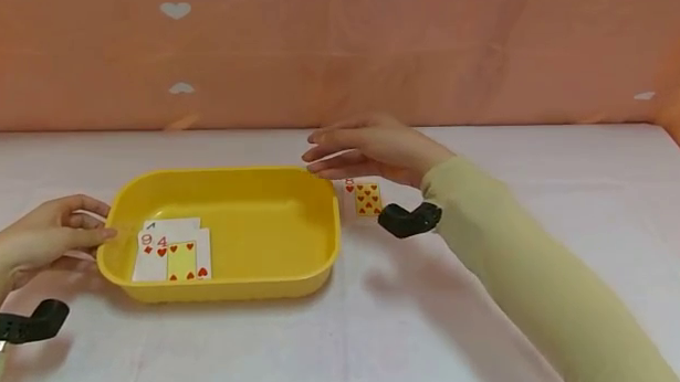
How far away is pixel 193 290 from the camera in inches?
22.40

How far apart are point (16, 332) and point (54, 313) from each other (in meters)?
0.032

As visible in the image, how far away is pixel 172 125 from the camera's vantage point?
734 mm

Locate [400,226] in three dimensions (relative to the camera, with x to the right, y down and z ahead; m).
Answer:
(0.055, 0.035, 0.490)

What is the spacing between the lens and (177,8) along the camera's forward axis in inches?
20.72

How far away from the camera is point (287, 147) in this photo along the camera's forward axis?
80.6 centimetres

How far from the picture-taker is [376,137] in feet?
1.658

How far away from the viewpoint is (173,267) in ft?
1.955

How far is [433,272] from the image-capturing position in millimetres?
622

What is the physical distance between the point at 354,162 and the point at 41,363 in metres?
0.370

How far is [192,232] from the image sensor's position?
24.46 inches

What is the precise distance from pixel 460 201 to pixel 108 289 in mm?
380

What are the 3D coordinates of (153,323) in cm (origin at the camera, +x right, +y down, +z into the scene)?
(-19.0, 14.7, 55.7)

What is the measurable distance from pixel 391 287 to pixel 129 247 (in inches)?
11.68

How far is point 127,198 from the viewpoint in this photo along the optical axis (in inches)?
22.92

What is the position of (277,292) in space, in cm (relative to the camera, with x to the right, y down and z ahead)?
(-6.6, 11.7, 57.5)

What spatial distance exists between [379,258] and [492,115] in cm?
30.2
